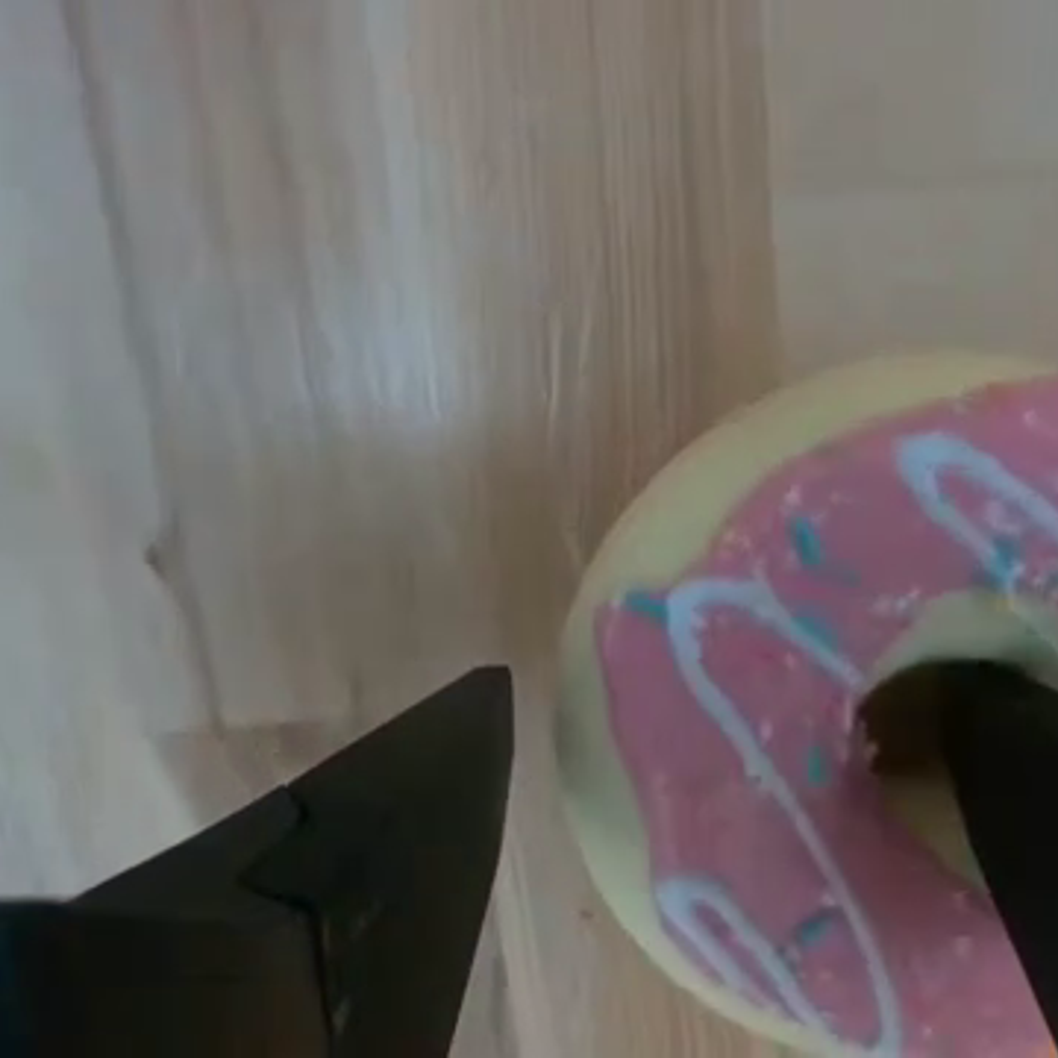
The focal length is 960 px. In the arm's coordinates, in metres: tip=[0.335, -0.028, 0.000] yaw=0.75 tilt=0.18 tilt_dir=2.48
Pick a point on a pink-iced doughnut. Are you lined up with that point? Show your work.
Pink-iced doughnut: pixel (745, 683)
Going straight down, the gripper lands at: (743, 704)
Offset right in the picture ~ -0.001 m
Offset up in the picture ~ 0.009 m
Picture right, in the arm's axes = (cos(yaw), sin(yaw)) = (cos(0.75), sin(0.75)) = (0.732, 0.682)
Picture up, in the arm's axes = (-sin(yaw), cos(yaw)) = (-0.682, 0.732)
Move = offset right * picture right + offset up * picture up = -0.001 * (0.732, 0.682) + 0.009 * (-0.682, 0.732) = (-0.007, 0.006) m
New position = tip + move = (0.335, -0.028) + (-0.007, 0.006) = (0.328, -0.022) m
Length of the move = sqrt((-0.007)**2 + 0.006**2) = 0.009 m
Lined up (within 0.02 m)? 0.009 < 0.02, so yes
